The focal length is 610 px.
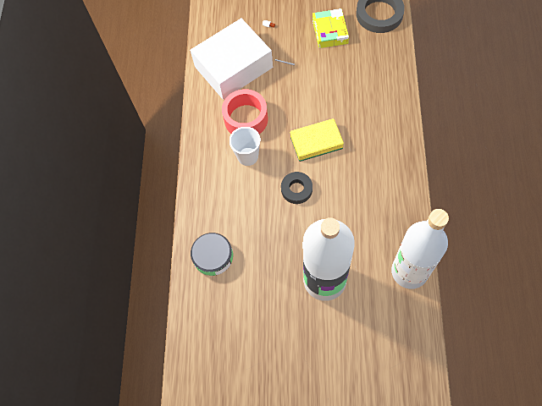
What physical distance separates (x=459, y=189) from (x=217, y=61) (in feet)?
4.23

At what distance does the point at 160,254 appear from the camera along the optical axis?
2300 mm

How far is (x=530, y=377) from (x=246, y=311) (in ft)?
4.23

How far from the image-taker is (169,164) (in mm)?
2444

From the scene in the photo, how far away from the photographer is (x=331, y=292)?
3.873ft

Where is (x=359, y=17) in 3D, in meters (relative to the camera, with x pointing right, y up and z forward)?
(0.215, 0.451, 1.487)

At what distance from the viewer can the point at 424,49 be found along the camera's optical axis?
2.59 meters

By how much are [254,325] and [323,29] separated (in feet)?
2.37

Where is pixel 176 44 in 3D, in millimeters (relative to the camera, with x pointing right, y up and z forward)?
(-409, 687, 2670)

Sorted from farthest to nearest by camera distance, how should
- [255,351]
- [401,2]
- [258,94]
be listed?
[401,2]
[258,94]
[255,351]

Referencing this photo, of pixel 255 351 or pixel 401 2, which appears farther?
pixel 401 2

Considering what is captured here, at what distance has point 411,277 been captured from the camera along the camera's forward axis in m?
1.17

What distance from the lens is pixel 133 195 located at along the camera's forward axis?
2.31 meters

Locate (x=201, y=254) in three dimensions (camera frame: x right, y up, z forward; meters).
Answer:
(-0.142, -0.105, 1.257)

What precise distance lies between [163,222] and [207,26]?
1.00 m

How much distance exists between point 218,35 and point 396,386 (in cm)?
86.2

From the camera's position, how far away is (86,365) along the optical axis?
1.80 metres

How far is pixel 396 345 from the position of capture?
3.931 feet

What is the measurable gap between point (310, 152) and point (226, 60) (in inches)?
11.43

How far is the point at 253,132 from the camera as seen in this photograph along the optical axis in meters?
1.32

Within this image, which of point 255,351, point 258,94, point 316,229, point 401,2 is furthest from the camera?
point 401,2

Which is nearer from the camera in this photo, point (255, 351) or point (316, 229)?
point (316, 229)
